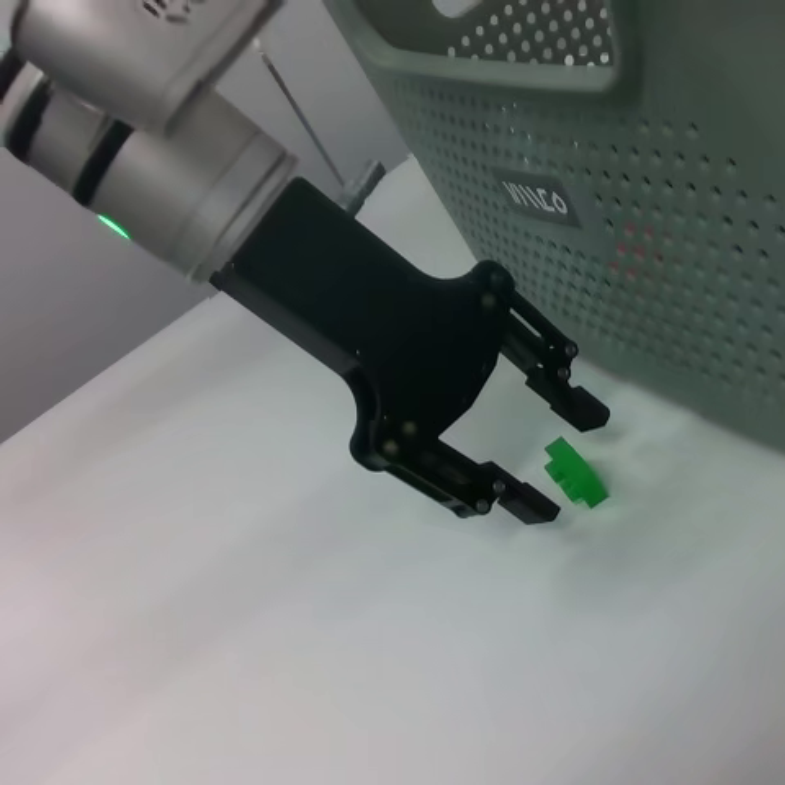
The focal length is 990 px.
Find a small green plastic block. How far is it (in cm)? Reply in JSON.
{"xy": [576, 471], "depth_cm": 39.2}
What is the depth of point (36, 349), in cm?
83.0
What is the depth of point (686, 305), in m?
0.338
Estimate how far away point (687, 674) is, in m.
0.316
